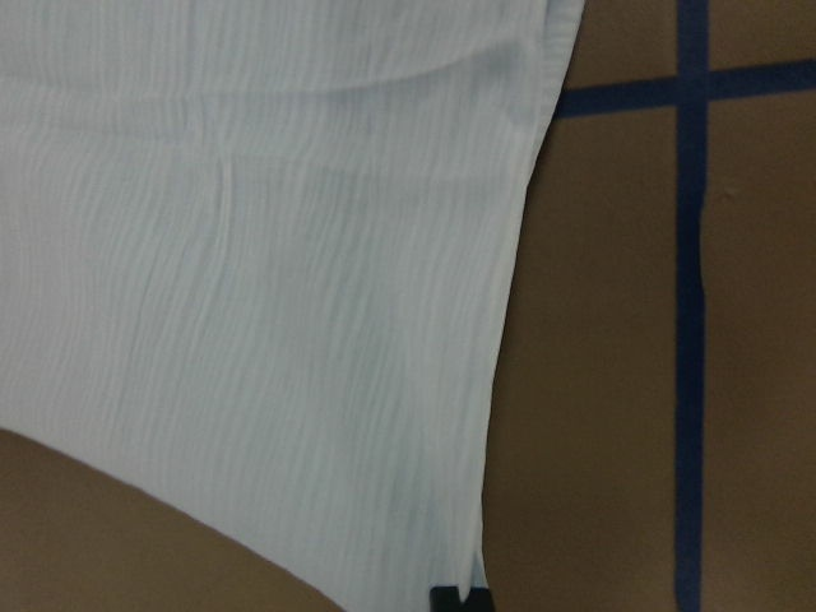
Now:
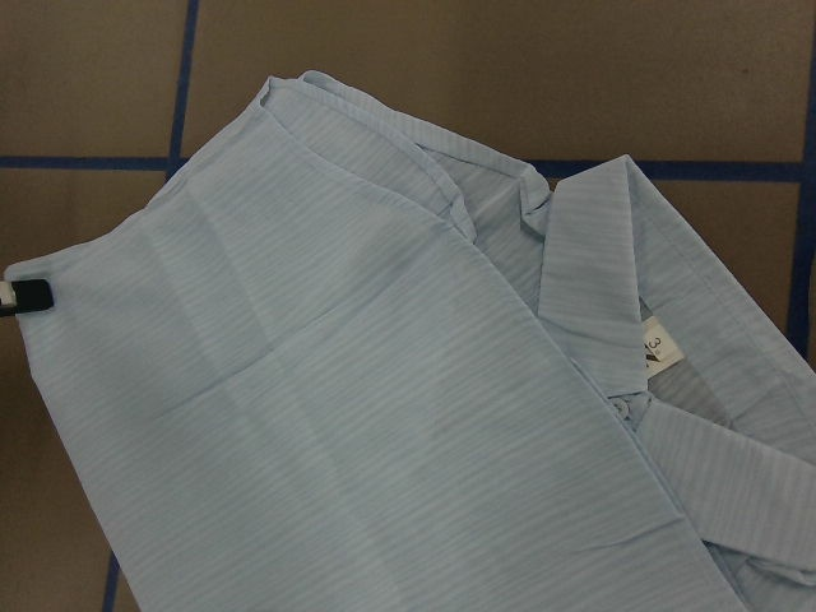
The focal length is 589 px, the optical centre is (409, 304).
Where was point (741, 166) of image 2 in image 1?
[595, 90]
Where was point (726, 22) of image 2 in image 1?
out of view
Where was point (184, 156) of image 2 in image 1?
out of view
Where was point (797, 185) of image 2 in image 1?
[674, 110]
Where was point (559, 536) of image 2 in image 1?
hidden
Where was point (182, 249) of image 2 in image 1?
out of view
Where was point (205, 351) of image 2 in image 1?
out of view
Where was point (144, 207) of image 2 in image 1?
out of view
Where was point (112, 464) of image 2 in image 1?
out of view
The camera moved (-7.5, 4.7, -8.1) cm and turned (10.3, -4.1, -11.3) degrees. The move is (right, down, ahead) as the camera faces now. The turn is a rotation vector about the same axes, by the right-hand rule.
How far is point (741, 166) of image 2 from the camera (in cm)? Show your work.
Same point in image 1: (595, 90)
Lens distortion: small
Without the rotation = (595, 90) rotated by (-10.3, 4.1, 11.3) degrees = (661, 242)
Disparity in x = 661 - 741 = -80 px
Pixels from centre = 661 - 409 = 252 px
Depth = (focal length × move right - pixels from centre × move ahead) / disparity = (589 × (-7.5) - 252 × (-8.1)) / (-80) = (-4417.5 - (-2041.2)) / (-80) = -2376.3 / (-80) = 29.7 cm
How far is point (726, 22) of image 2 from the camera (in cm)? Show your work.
Same point in image 1: out of view, so can't triangulate
Depth ≈ 30.4 cm
